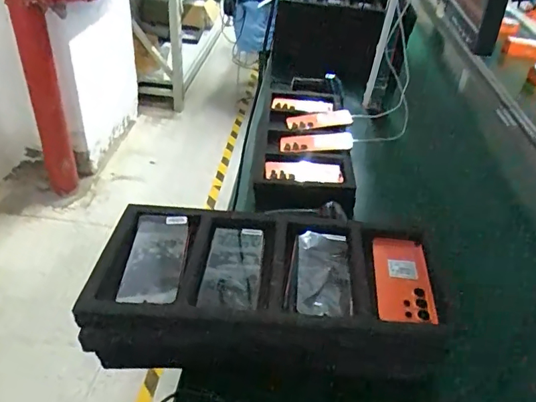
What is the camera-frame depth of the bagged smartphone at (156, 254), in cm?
66.1
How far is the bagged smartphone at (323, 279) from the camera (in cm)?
67.0
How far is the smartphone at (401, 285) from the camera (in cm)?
67.0
